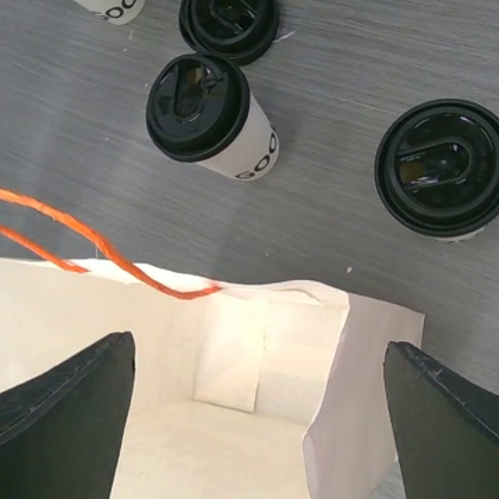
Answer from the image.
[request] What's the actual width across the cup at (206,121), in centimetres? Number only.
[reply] 8.0
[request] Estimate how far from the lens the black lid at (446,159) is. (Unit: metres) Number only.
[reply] 0.341
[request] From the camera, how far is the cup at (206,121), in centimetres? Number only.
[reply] 41.3
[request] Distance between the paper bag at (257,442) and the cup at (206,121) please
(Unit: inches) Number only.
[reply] 9.8
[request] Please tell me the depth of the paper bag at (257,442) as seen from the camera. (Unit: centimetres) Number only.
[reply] 42.1
